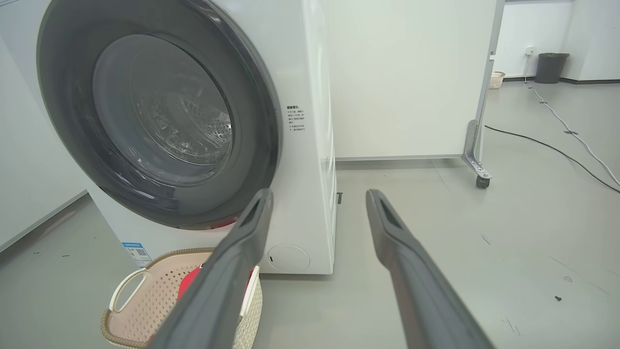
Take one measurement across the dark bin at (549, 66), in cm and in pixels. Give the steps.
True size: about 22.3 cm
Opposite edges: (538, 65), (561, 69)
Apparent size = sqrt((561 - 538)^2 + (69 - 65)^2) = 23 px
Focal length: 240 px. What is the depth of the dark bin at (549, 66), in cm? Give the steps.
Depth = focal length * true size / apparent size = 240 * 22.3 / 23 = 232.7 cm
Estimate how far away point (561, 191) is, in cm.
82.7
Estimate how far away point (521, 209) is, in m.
0.774
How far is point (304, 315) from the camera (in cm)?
54.3
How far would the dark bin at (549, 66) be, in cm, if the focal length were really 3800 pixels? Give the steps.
Depth = focal length * true size / apparent size = 3800 * 22.3 / 23 = 3684.3 cm
